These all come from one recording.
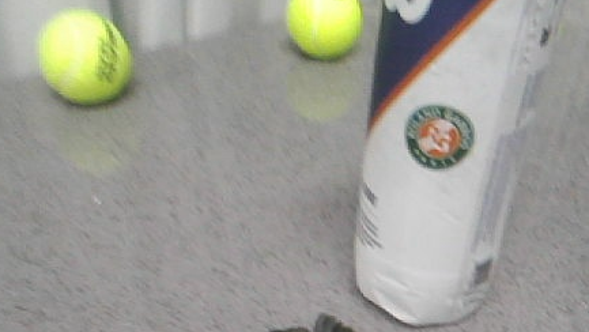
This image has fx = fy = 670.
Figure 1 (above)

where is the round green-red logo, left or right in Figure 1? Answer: Right.
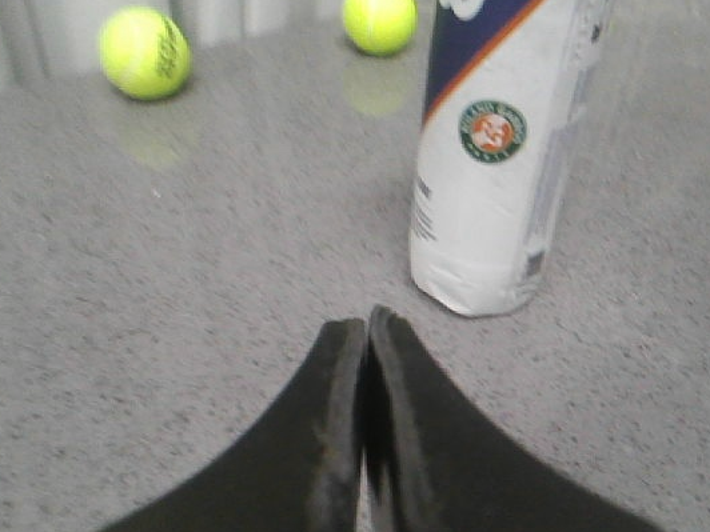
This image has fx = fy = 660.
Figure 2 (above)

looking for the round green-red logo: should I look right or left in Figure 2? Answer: Right.
